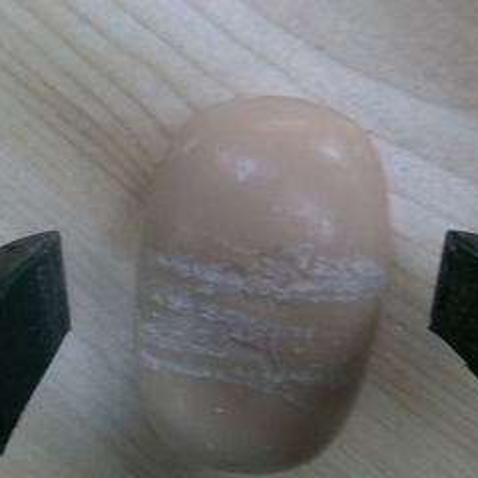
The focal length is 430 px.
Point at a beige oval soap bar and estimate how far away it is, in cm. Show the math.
Location: (263, 253)
Edges: (140, 268), (379, 300)
Size in pixels = sqrt((379 - 140)^2 + (300 - 268)^2) = 241 px
Real size: about 4.6 cm
Distance = focal length * real size / size in pixels = 430 * 4.6 / 241 = 8.2 cm
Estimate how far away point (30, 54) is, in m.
0.110
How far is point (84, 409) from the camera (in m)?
0.127
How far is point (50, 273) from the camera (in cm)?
8.7
